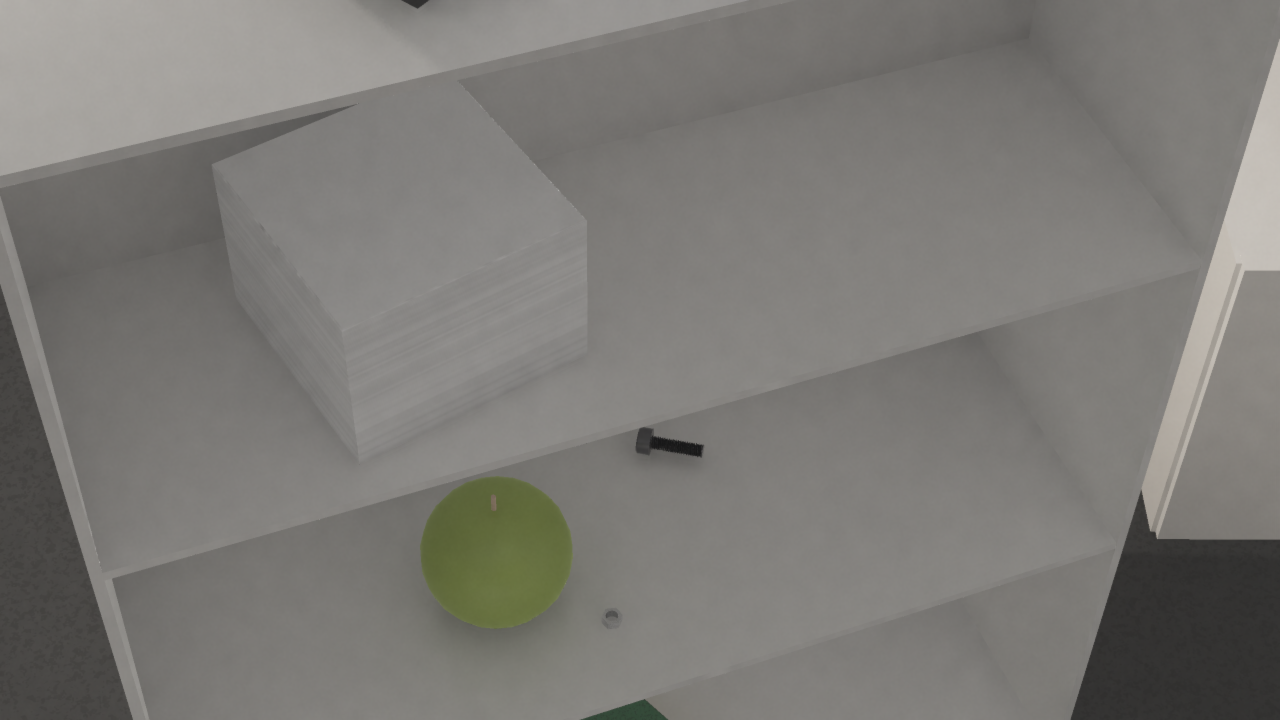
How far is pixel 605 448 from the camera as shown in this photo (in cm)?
118.7

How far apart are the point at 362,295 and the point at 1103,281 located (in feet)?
1.14

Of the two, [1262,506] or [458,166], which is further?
[1262,506]

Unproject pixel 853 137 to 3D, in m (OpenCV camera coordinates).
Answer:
(0.105, -0.109, 1.038)

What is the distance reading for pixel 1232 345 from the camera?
1284 mm

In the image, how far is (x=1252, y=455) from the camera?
1.36 m

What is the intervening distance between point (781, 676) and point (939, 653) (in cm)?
10.4

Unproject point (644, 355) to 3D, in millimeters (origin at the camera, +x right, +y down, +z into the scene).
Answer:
(2, -2, 940)

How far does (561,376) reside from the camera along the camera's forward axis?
93.1cm

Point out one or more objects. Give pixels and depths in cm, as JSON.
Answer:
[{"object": "bolt", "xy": [665, 444], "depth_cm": 117.6}]

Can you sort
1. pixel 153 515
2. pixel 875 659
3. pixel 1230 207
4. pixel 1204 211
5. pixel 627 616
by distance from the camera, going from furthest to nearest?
pixel 875 659 > pixel 1230 207 > pixel 627 616 > pixel 1204 211 > pixel 153 515

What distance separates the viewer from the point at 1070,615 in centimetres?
123.0

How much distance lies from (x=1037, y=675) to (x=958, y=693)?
2.40 inches

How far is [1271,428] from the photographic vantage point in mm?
1343

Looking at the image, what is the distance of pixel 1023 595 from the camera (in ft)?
4.22

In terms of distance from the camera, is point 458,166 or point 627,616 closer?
point 458,166

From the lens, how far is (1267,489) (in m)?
1.39

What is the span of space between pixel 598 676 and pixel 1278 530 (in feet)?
1.85
